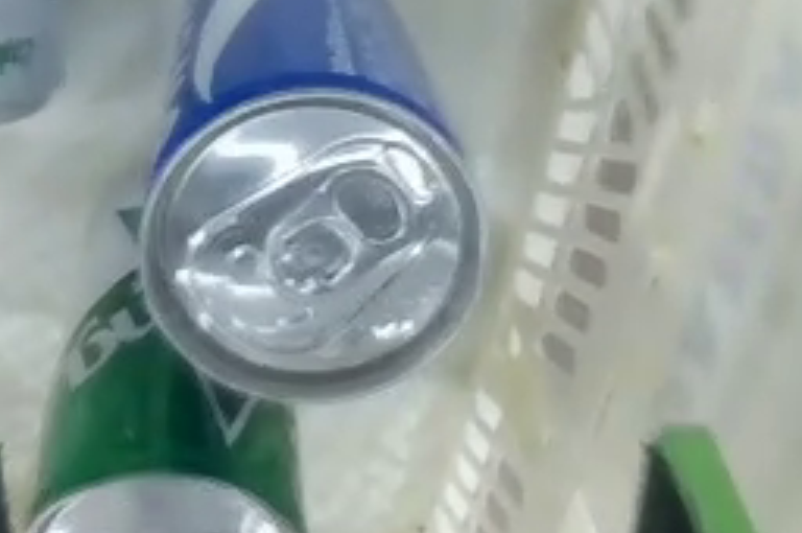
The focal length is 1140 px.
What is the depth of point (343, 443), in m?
0.332
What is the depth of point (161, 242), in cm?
16.3
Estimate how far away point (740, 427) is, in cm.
16.6
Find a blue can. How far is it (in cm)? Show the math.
Position in the image: (314, 224)
Opposite edges: (155, 161), (462, 161)
Span in the image = 462 − 155 = 307 px
Actual span ≈ 4.4 cm
Distance = focal length × actual span ÷ span in the image = 1140 × 4.4 ÷ 307 = 16.3 cm
